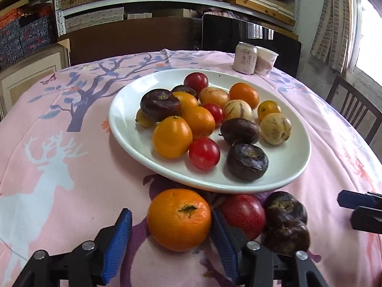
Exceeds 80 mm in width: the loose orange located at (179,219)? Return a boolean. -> false
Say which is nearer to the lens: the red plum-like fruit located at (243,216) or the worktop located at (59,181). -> The red plum-like fruit, it seems.
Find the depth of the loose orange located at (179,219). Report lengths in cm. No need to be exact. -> Looks like 10 cm.
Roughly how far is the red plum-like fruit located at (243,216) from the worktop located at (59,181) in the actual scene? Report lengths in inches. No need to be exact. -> Around 7 in, point to point.
